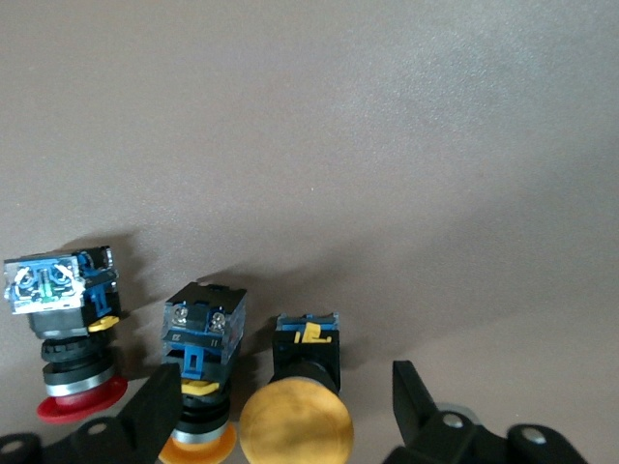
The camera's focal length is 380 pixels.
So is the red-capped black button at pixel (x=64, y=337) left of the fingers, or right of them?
I'd say left.

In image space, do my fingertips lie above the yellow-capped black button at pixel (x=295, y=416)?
Yes.

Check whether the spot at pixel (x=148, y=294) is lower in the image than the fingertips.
No.

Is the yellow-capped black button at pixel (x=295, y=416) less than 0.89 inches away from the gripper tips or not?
No

